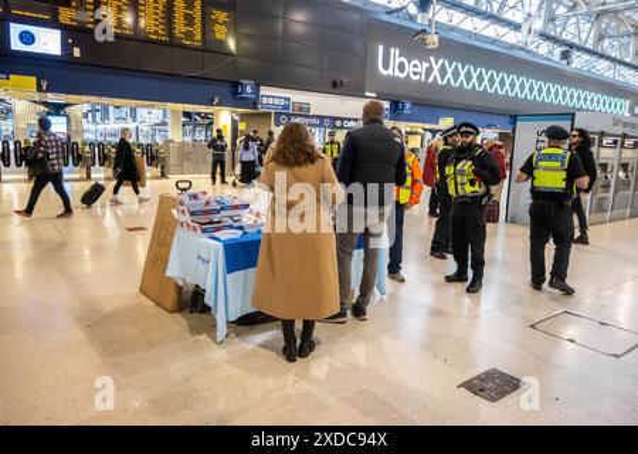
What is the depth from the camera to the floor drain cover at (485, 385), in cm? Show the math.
Edge pixels: (458, 386), (521, 380)
True span parallel to the image plane ≈ 34.3 cm
Span in the image = √((521 − 458)² + (386 − 380)²) = 63 px
Focal length ≈ 470 px
Depth = focal length × true span / span in the image = 470 × 34.3 / 63 = 255.9 cm
